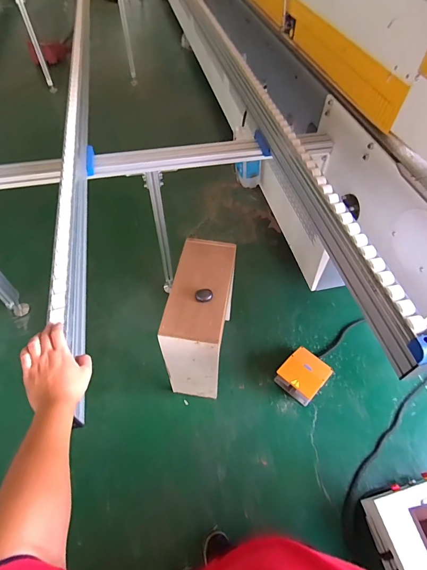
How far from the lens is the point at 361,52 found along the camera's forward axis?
3.783 ft

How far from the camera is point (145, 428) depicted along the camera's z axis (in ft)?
4.926

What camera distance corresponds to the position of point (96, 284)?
1869mm

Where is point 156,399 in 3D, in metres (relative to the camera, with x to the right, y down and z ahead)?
(-0.273, 0.549, 1.585)

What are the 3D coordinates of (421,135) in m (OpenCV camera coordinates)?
(0.614, -0.438, 0.968)

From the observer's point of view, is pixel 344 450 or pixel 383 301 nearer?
pixel 383 301

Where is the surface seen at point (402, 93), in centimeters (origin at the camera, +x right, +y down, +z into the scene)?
(57.8, -58.6, 100.7)

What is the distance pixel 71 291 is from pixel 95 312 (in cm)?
115.7

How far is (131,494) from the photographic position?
1.342m

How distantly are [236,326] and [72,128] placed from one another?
3.940ft

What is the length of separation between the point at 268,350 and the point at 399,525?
2.793 ft

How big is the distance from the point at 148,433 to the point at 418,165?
57.53 inches

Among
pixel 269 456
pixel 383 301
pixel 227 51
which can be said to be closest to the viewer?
pixel 383 301

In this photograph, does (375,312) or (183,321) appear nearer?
(375,312)

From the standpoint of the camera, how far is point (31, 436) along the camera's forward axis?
443mm

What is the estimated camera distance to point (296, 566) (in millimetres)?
329

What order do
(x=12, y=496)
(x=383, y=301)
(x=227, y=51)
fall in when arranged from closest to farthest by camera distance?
(x=12, y=496), (x=383, y=301), (x=227, y=51)

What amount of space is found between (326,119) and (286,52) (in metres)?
0.607

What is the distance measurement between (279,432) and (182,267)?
89.7 centimetres

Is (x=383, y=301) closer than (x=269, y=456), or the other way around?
(x=383, y=301)

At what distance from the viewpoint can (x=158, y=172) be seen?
4.223 feet

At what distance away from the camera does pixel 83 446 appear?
1431 millimetres

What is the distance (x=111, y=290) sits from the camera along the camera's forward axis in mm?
1884
